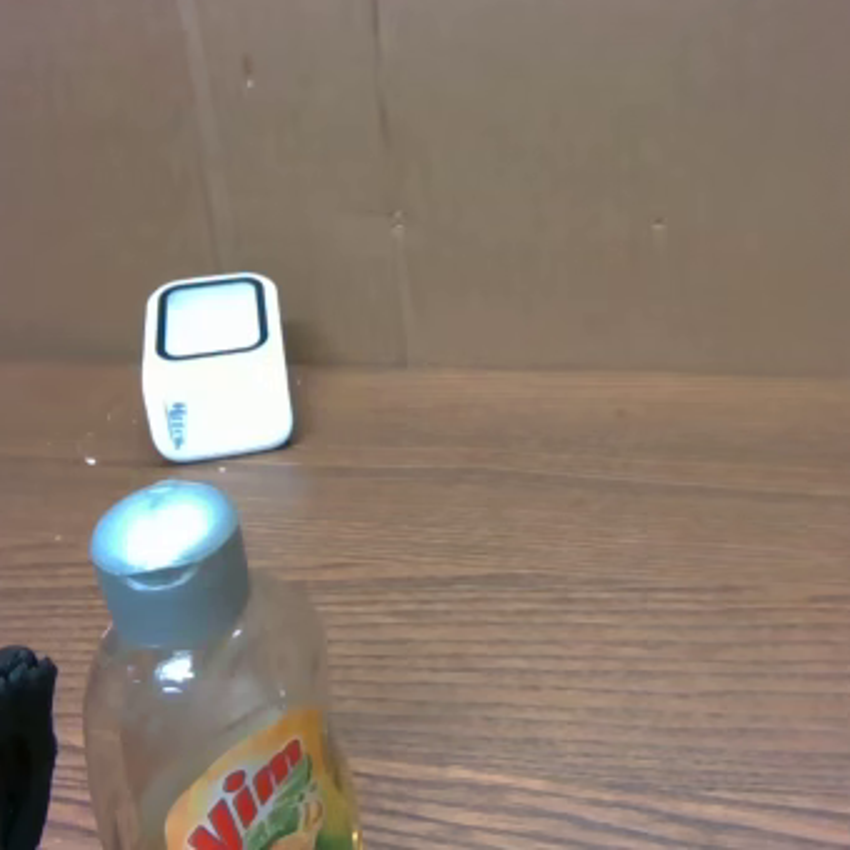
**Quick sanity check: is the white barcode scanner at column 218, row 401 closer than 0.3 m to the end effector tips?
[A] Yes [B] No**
[B]

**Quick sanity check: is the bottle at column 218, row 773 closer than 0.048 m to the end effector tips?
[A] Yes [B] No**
[B]

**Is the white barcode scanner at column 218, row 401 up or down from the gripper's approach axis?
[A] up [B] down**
[B]

